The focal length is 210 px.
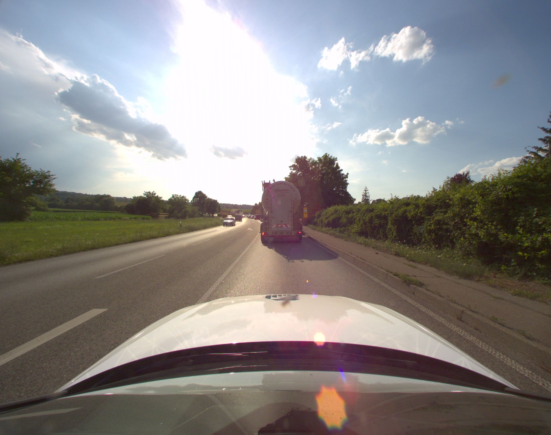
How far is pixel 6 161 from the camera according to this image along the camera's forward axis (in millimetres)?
29496

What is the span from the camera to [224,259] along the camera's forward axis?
747 cm

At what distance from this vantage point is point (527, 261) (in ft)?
14.4

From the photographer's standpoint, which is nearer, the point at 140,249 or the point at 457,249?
the point at 457,249

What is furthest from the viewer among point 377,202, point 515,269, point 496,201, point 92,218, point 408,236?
point 92,218

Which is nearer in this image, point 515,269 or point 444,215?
point 515,269

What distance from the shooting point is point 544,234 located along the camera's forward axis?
13.2 ft

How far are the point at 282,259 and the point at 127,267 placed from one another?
492 cm

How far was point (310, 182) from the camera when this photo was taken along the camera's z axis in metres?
37.8

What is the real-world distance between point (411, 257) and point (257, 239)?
969 centimetres

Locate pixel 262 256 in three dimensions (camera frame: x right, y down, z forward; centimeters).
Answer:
(-66, 156, 804)

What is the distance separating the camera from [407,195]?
11.3 m

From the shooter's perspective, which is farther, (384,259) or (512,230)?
(384,259)

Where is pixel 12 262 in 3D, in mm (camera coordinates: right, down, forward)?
(-8845, 1518, 6837)

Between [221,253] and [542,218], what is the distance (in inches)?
363

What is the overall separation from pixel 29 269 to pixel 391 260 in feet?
36.5

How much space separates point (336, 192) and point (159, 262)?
2864cm

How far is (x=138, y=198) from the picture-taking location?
2847 inches

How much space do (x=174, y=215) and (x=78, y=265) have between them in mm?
67035

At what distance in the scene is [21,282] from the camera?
4933mm

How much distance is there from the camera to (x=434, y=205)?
24.4ft

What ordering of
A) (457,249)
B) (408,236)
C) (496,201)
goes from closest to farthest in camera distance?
(496,201), (457,249), (408,236)

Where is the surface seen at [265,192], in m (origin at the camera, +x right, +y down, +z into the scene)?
(-0.84, -1.41, 12.67)
